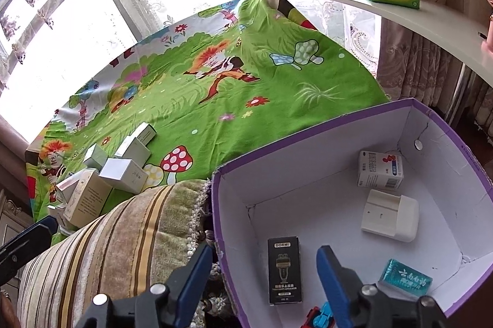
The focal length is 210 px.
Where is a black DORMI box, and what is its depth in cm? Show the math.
Position in the image: (283, 254)
Edges: (268, 271), (300, 269)
Span in the image = √((300 - 268)² + (271 - 269)²) = 32 px
Physical span ≈ 3.7 cm
Distance = focal length · physical span / span in the image = 210 · 3.7 / 32 = 24.3 cm
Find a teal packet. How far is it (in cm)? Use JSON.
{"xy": [414, 283], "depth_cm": 19.6}
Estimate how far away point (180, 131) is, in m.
0.321
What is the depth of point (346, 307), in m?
0.069
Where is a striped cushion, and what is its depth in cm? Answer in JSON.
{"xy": [128, 250], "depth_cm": 14.1}
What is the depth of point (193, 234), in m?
0.184
